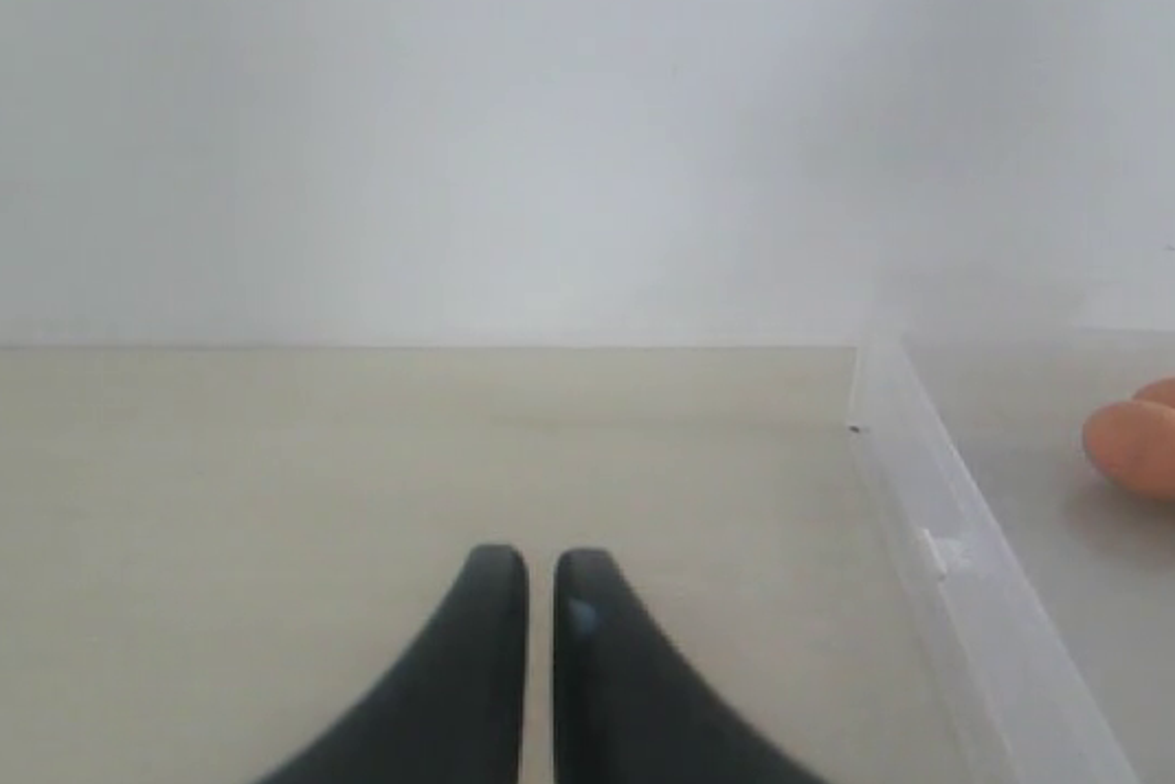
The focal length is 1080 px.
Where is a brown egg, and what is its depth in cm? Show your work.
Position in the image: (1147, 446)
Opposite edges: (1130, 491), (1172, 408)
Size in the image = sqrt((1172 - 1130)^2 + (491 - 408)^2) = 93 px
Actual size: about 3.1 cm
Depth = focal length * actual size / size in the image = 1080 * 3.1 / 93 = 36.0 cm
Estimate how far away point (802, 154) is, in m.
0.460
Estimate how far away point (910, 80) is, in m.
0.445
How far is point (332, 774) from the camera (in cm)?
7.1
